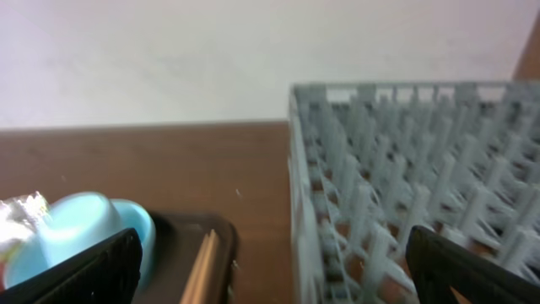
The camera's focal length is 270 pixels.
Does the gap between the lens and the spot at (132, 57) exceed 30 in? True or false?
False

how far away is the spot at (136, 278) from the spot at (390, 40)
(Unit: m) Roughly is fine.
~0.61 m

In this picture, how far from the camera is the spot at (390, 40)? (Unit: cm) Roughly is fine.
~55 cm

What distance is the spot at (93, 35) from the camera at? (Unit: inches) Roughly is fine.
~21 in

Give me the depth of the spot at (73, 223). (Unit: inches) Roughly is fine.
~9 in

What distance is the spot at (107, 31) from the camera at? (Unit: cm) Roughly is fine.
~53 cm

